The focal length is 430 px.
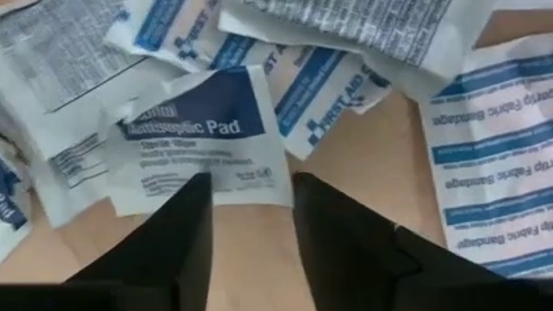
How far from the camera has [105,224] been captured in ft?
0.40

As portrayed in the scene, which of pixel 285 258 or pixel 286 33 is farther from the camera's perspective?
pixel 285 258

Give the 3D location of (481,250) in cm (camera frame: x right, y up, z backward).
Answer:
(4.9, -2.3, -11.1)

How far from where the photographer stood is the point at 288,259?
0.393 ft

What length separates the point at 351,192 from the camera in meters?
0.11

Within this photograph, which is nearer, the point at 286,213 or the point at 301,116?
the point at 301,116

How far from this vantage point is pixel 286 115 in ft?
0.31

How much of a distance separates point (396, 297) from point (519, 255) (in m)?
0.06

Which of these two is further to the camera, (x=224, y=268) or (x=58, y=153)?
(x=224, y=268)

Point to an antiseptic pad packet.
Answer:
(198, 145)

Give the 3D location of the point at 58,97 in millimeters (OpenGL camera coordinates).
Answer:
(-52, 14, -95)

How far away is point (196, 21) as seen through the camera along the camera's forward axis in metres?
0.09

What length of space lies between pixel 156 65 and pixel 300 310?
7.9cm

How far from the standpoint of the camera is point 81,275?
2.30 inches

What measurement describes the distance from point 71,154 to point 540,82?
0.11m

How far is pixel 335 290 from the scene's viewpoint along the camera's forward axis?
85mm

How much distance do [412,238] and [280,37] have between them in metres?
0.04

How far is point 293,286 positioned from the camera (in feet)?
0.40
